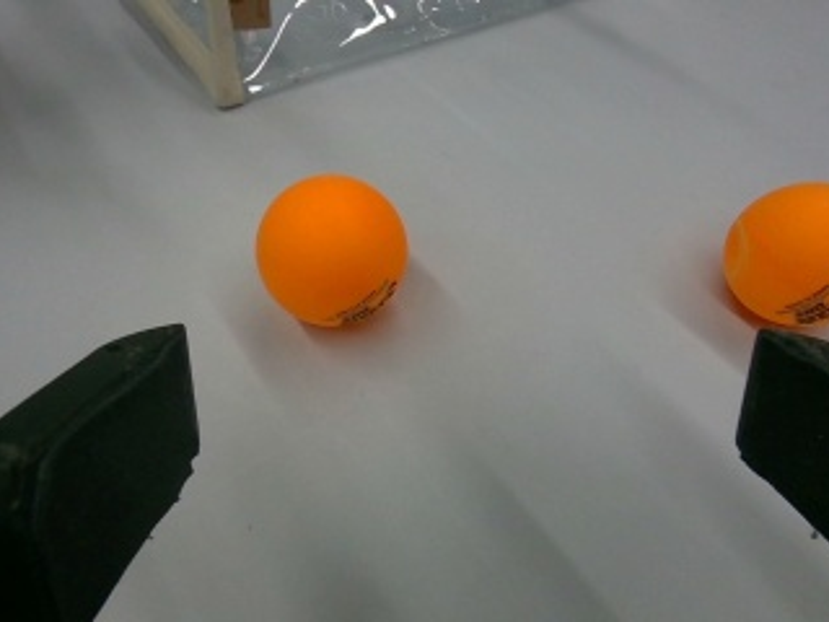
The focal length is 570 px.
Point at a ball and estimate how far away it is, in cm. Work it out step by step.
Pixel: (809, 242)
Endpoints: (809, 182), (809, 325)
Span in pixels = 325 - 182 = 143 px
True span ~ 3.8 cm
Distance from the camera = focal length * true span / span in pixels = 570 * 3.8 / 143 = 15.1 cm
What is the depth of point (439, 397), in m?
0.15
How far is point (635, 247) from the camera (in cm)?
18.5
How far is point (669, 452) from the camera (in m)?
0.14
